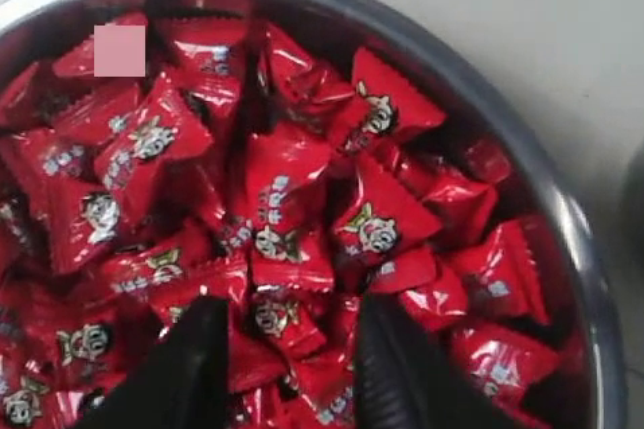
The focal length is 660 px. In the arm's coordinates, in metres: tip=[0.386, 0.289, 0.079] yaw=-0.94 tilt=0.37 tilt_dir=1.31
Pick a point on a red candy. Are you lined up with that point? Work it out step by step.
Red candy: at (503, 361)
Spot straight below the gripper: (351, 258)
Error right in the picture ≈ 0.043 m
Error up in the picture ≈ -0.025 m
Picture right, in the arm's axes = (cos(yaw), sin(yaw)) = (cos(-0.94), sin(-0.94)) = (0.590, -0.808)
Picture up, in the arm's axes = (-sin(yaw), cos(yaw)) = (0.808, 0.590)
Move = error right × picture right + error up × picture up = 0.043 × (0.590, -0.808) + (-0.025) × (0.808, 0.590) = (0.005, -0.049) m
Target = tip + move = (0.386, 0.289) + (0.005, -0.049) = (0.391, 0.240) m
Length of the move = √(0.005² + (-0.049)²) = 0.049 m
Lined up (within 0.02 m)? 0.049 ≥ 0.02, so no
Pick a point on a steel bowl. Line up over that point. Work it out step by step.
Steel bowl: at (330, 18)
Spot straight below the gripper: (351, 258)
Error right in the picture ≈ -0.007 m
Error up in the picture ≈ 0.068 m
Picture right, in the arm's axes = (cos(yaw), sin(yaw)) = (cos(-0.94), sin(-0.94)) = (0.590, -0.808)
Picture up, in the arm's axes = (-sin(yaw), cos(yaw)) = (0.808, 0.590)
Move = error right × picture right + error up × picture up = -0.007 × (0.590, -0.808) + 0.068 × (0.808, 0.590) = (0.051, 0.046) m
Target = tip + move = (0.386, 0.289) + (0.051, 0.046) = (0.437, 0.335) m
Length of the move = √(0.051² + 0.046²) = 0.069 m
Lined up to begin with (within 0.02 m)? 0.069 ≥ 0.02, so no
